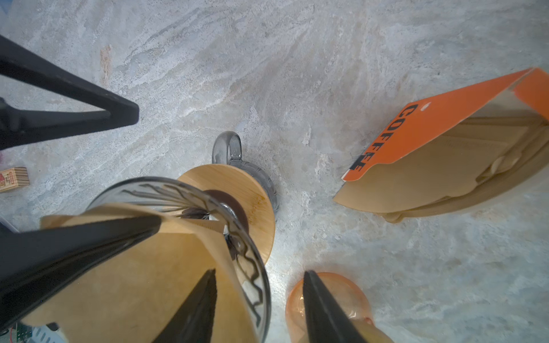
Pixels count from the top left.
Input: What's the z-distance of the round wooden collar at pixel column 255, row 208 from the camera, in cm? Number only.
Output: 15
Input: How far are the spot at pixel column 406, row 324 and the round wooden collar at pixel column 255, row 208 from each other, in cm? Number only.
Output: 26
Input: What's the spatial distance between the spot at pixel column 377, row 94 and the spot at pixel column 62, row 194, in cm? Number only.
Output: 49
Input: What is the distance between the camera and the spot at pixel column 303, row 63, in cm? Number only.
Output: 25
